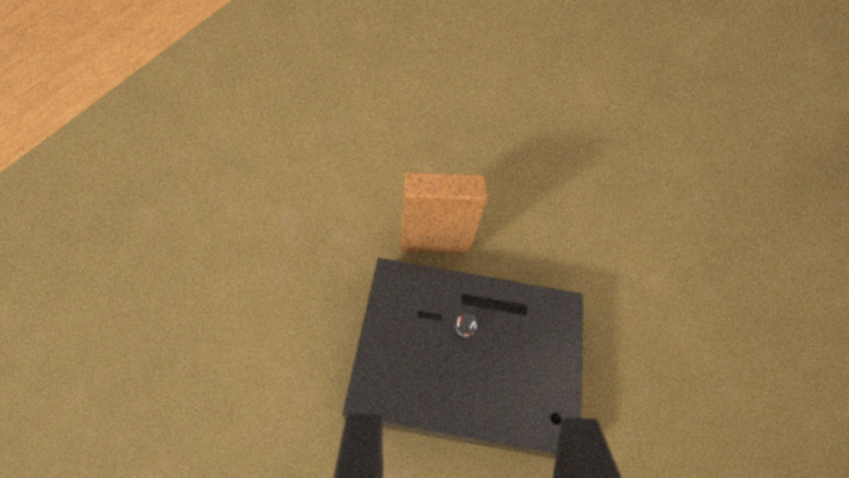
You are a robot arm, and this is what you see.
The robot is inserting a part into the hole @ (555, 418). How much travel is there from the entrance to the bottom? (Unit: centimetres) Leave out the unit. 1
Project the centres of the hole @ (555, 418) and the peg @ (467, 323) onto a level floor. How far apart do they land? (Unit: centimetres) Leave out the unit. 7
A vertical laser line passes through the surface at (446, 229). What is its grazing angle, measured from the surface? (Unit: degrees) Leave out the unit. 0
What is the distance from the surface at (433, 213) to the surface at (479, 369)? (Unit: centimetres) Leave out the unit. 9
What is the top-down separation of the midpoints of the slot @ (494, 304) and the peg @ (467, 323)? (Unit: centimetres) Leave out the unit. 2
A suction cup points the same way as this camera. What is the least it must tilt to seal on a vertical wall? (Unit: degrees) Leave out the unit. 63
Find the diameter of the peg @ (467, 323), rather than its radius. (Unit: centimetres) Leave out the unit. 1
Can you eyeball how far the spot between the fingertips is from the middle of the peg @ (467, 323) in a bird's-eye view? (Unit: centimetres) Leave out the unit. 8
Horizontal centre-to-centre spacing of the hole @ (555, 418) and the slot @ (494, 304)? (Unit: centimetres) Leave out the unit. 7
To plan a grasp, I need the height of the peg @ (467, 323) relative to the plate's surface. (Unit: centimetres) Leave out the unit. 1
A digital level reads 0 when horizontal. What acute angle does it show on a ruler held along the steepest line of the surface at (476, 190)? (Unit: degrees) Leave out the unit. 1
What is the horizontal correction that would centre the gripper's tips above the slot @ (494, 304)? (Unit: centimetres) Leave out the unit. 10
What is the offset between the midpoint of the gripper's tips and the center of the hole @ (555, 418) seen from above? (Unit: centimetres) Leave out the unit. 8
